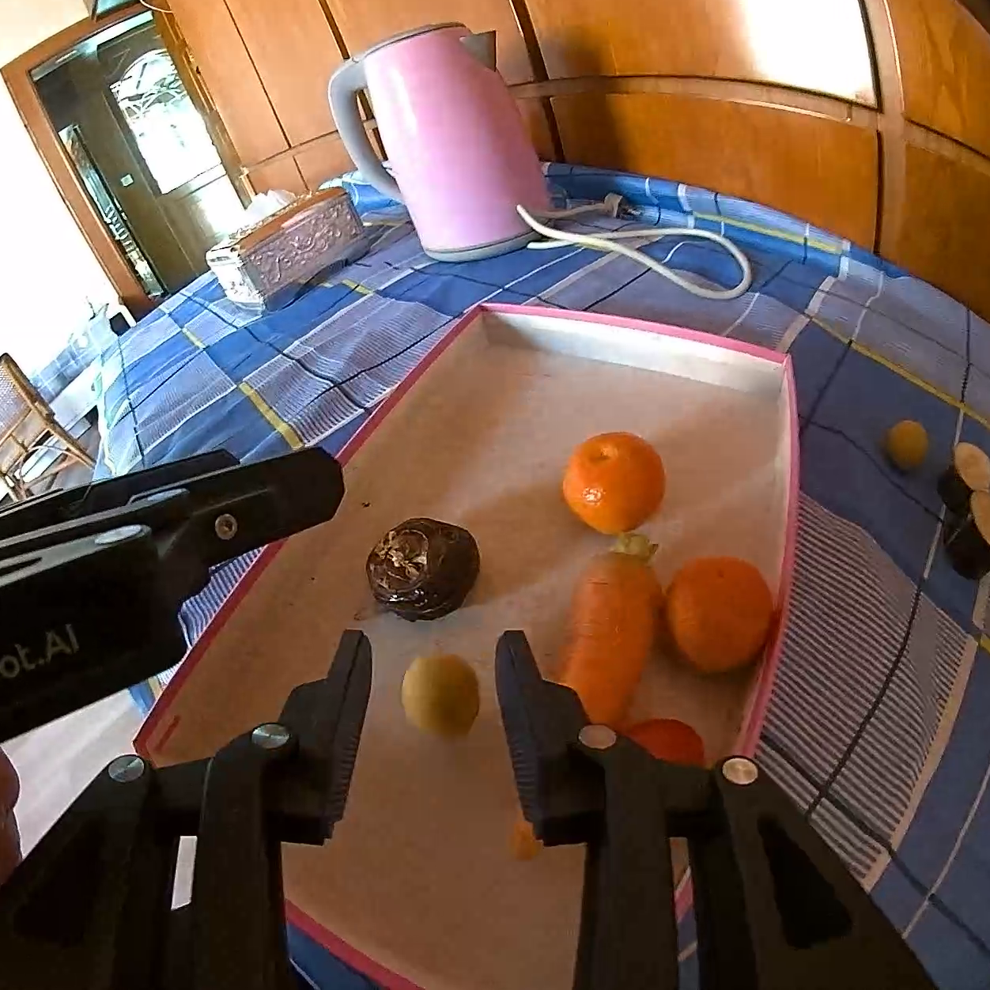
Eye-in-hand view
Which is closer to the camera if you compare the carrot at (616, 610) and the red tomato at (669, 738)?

red tomato

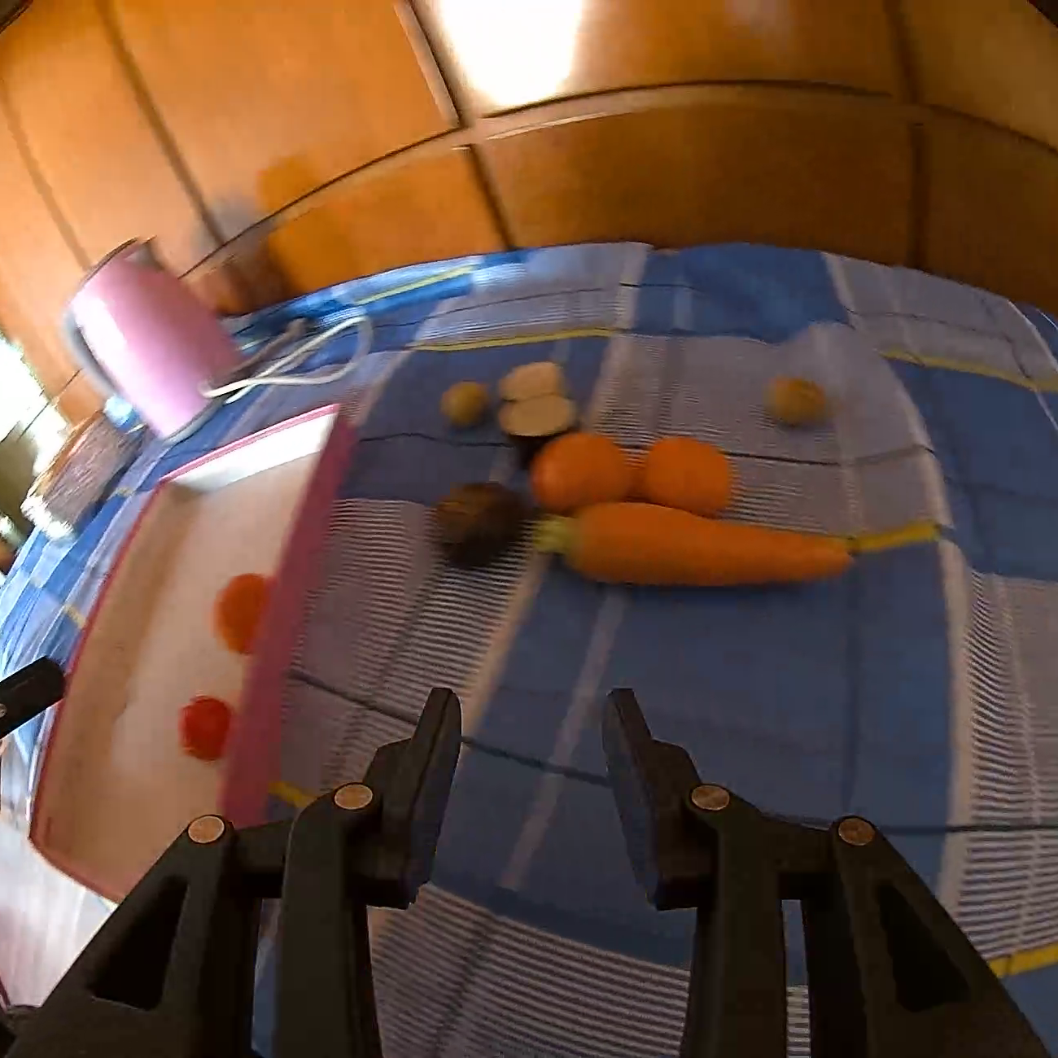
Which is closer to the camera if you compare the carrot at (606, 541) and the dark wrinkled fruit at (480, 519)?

carrot

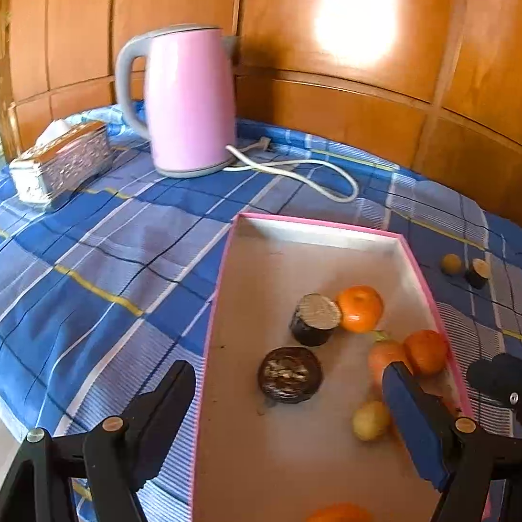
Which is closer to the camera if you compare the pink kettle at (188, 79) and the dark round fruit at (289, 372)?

dark round fruit

